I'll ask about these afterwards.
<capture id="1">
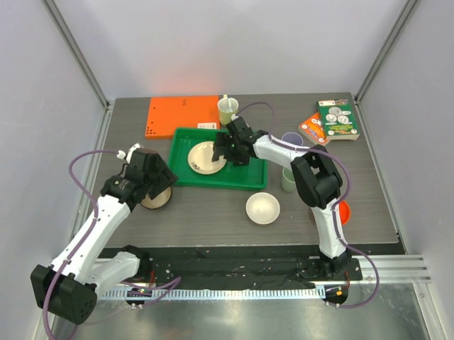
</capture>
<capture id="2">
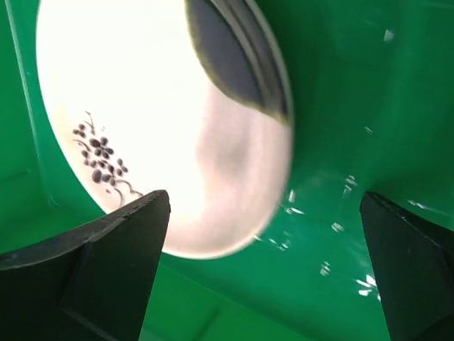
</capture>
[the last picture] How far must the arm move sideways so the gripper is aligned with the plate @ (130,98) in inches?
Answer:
left 2.8 inches
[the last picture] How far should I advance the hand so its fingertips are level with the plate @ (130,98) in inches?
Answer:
2.2 inches
